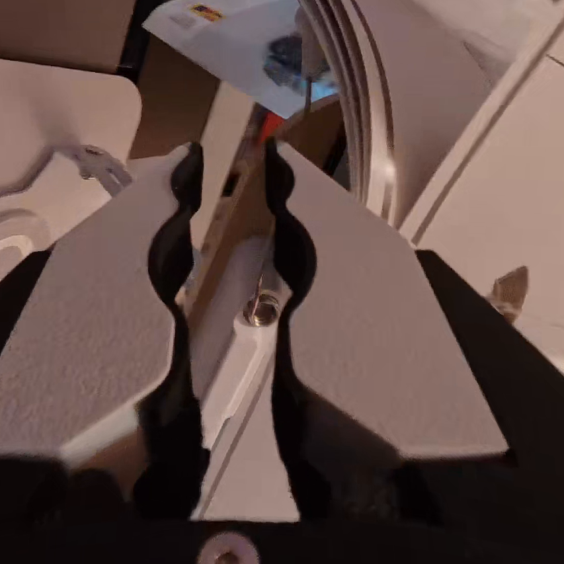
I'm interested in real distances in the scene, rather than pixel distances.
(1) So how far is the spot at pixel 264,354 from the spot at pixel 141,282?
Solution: 0.094 m
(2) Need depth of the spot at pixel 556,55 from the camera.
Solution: 0.111 m
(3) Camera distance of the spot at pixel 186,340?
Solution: 0.079 m
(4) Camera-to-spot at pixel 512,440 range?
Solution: 0.072 m
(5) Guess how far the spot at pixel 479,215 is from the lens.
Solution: 0.130 m
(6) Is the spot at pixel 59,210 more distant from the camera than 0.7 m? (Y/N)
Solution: N
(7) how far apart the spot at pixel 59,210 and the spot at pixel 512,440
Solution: 0.298 m
